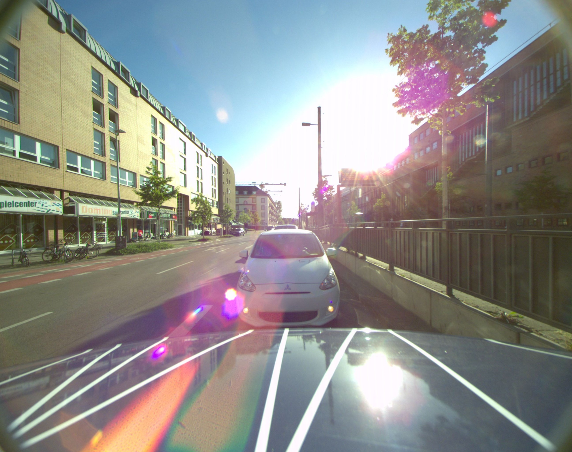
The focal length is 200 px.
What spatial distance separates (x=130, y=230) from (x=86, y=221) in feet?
15.8

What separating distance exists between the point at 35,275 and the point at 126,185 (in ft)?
54.1

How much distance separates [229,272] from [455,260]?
6.93m

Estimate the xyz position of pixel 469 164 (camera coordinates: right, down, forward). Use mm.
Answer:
(29220, -10228, 32258)

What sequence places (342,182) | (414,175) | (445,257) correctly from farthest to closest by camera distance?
(414,175) → (342,182) → (445,257)

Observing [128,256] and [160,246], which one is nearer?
[128,256]

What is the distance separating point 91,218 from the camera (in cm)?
1876

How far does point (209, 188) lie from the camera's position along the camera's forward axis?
44.2 m

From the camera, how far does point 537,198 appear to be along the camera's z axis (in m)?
18.8

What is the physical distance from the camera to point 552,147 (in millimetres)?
20455

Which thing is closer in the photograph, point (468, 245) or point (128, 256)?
point (468, 245)

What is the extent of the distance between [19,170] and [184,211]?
22435mm

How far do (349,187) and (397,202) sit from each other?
50.6 meters

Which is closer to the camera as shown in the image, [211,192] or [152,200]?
[152,200]

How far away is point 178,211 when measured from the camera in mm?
35961

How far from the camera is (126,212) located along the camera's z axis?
21033 mm

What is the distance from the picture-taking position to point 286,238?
4.48 meters

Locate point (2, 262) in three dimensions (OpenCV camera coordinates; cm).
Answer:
(-1591, 189, 1122)

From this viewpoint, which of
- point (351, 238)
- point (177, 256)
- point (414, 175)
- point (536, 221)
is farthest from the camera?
point (414, 175)

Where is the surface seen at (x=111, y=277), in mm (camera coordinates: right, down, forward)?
(-6517, 1850, 7468)

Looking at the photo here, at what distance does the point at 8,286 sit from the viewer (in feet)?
22.2

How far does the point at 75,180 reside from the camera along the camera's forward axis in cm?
1651

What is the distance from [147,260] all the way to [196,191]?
29717 millimetres
